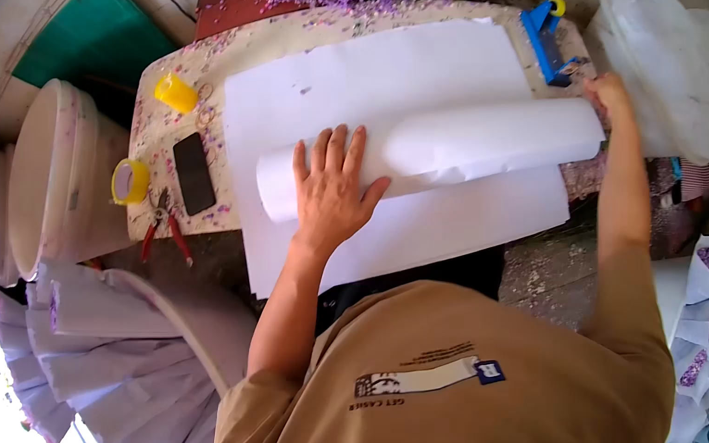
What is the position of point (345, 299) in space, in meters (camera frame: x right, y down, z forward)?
(-0.017, 0.132, 0.475)

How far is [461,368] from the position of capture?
22.6 centimetres

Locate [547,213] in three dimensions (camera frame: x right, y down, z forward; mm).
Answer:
(370, -15, 458)

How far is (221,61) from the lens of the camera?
0.53 meters

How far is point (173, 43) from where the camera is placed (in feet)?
2.38

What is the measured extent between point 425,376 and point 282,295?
0.21 m

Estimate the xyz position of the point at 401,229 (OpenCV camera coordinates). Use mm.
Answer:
(82, 14, 494)

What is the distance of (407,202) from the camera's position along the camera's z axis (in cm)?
49.9

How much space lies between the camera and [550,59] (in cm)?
44.6

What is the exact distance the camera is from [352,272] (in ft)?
1.61

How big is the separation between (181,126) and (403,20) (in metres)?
0.54

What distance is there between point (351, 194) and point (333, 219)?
0.04m

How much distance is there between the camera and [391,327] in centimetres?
33.0

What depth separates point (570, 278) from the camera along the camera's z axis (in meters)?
1.05

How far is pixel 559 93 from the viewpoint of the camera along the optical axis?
1.549 feet

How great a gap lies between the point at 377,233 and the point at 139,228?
0.55m
